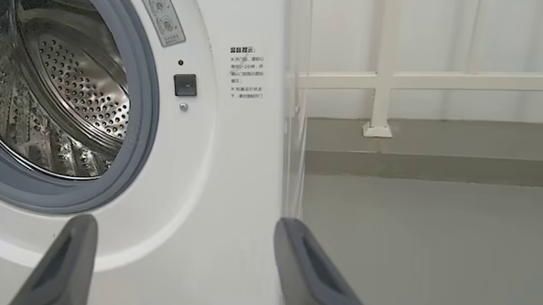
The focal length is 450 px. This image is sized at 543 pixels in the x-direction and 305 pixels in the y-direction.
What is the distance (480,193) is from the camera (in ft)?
3.85

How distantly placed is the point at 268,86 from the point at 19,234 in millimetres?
387

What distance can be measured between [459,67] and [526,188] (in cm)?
32.3

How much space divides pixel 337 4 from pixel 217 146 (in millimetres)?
856

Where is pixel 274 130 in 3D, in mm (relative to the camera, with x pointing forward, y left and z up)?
(413, -1, 19)

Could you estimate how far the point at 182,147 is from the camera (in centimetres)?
45.3

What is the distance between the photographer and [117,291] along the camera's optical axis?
53.2 cm

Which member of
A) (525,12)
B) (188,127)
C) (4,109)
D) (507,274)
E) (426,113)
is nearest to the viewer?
(188,127)

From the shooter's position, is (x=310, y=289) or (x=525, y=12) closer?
(x=310, y=289)

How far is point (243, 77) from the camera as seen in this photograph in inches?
15.58

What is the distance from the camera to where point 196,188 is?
45.7cm

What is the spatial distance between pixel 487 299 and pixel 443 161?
432mm

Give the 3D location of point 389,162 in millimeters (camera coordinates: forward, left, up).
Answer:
(1212, -283, -26)

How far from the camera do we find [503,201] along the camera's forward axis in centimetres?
113.5

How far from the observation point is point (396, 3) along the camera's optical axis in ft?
3.72

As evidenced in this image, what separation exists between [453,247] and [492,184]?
310 millimetres

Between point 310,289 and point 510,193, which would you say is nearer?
point 310,289

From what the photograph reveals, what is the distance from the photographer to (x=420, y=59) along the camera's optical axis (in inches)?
48.25

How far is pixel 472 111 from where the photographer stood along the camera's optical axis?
134.2cm

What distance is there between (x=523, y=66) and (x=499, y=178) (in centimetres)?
27.0

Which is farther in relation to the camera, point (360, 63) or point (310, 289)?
point (360, 63)

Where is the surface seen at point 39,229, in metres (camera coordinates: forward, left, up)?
(0.529, 0.294, -0.100)

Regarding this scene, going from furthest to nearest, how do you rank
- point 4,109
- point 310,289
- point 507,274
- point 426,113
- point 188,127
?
point 426,113 > point 507,274 > point 4,109 > point 188,127 > point 310,289
